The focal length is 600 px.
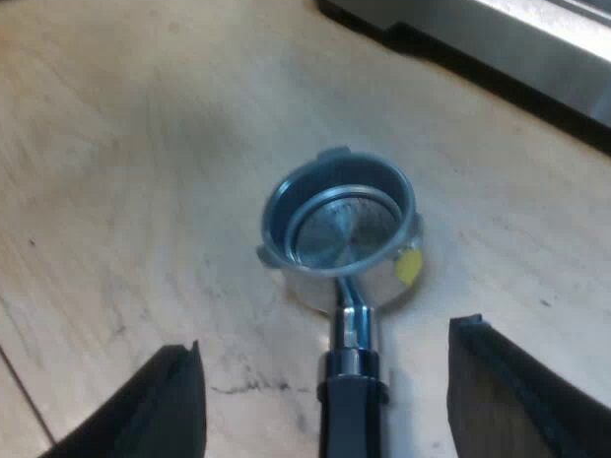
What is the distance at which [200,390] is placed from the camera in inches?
4.79

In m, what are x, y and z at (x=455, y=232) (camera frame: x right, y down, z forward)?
(0.064, 0.002, 0.255)

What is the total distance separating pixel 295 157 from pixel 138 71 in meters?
0.12

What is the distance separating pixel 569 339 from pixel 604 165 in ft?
0.27

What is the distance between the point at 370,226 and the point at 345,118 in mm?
82

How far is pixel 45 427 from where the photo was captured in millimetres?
244

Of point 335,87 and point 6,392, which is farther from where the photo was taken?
point 335,87

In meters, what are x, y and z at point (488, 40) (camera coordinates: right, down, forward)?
(0.078, -0.080, 0.259)

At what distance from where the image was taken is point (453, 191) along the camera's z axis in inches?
10.47

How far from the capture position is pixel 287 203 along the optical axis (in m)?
0.24

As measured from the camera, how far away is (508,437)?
0.300ft

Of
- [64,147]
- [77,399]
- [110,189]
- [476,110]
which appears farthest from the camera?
[64,147]

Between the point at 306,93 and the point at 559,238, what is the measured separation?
0.15 meters

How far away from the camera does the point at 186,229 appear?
28.5 cm

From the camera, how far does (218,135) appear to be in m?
0.31

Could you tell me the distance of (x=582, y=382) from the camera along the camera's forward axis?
0.695ft

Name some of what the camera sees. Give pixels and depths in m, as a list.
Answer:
- holder [341, 232]: 0.242 m

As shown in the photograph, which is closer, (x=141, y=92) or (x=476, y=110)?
(x=476, y=110)
